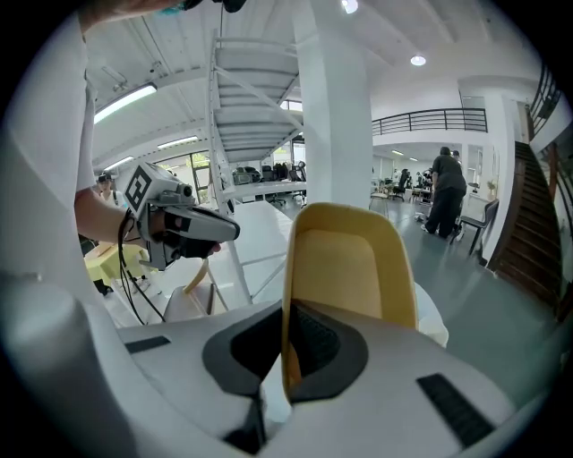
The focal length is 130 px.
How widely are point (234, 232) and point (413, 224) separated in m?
2.975

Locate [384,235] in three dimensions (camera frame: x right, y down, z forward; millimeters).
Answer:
(115, 5, 143)

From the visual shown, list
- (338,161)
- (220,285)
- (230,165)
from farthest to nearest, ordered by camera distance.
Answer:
1. (230,165)
2. (220,285)
3. (338,161)

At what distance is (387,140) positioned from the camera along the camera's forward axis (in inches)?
158.33

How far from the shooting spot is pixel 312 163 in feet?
1.923

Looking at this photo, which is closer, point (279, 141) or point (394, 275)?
point (394, 275)

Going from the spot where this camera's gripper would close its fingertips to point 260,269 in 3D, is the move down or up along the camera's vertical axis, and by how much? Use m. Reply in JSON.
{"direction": "down", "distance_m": 0.261}

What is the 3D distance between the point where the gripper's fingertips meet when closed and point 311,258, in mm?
55

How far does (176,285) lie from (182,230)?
1935 millimetres

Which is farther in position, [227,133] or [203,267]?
[227,133]

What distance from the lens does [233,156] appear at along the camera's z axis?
1.531m

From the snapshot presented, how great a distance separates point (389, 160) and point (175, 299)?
6.797 metres

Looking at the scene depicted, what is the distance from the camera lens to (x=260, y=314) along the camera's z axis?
79 mm

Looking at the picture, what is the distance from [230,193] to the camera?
1.990ft

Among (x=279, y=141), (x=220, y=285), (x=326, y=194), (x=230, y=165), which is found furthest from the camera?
(x=230, y=165)

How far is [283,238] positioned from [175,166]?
5.489 m

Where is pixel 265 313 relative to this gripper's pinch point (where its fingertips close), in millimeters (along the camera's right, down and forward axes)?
(-8, 1, -26)

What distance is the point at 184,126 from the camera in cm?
236.3

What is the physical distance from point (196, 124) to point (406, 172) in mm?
6224

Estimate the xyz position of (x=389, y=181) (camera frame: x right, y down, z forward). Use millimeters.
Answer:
(3503, -1769, 3936)

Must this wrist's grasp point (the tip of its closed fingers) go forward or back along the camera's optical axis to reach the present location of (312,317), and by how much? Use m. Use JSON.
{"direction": "back", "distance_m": 0.030}

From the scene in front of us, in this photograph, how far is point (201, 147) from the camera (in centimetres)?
375.9

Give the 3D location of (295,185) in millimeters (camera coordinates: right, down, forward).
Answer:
(39, -258, 735)

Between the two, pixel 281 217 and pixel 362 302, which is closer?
pixel 362 302

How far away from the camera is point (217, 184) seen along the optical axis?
0.554 meters

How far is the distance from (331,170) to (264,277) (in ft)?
2.951

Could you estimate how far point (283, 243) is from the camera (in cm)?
98.3
